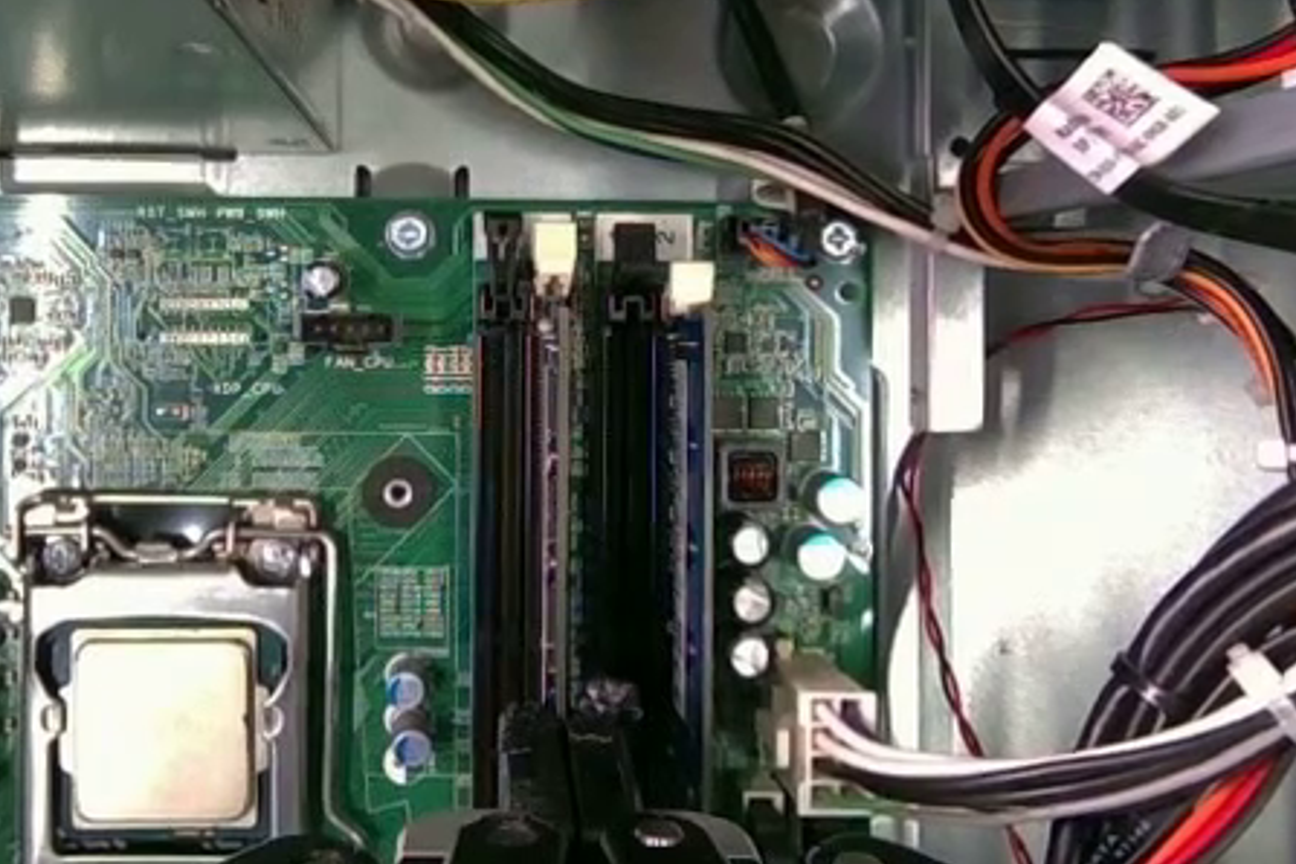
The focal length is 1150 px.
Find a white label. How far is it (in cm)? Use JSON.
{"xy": [1117, 117], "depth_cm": 12.3}
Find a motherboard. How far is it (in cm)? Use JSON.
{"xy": [47, 552], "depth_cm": 19.0}
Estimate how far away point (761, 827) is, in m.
0.185
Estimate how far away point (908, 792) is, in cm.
15.9
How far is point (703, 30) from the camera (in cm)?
20.7
